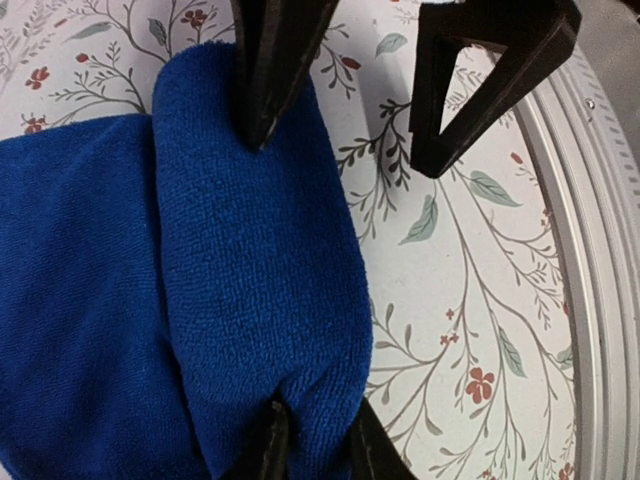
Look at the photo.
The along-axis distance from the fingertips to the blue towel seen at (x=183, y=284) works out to 1 centimetre.
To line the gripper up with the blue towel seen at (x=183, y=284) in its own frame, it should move 4 centimetres to the left and 4 centimetres up.
